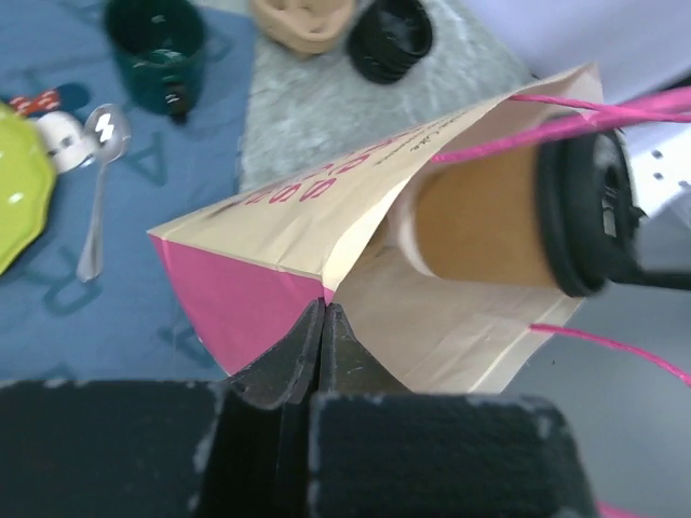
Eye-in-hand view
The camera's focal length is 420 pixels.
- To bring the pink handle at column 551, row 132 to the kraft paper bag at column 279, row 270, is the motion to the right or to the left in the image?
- left
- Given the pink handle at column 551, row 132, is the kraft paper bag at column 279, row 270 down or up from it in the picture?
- down
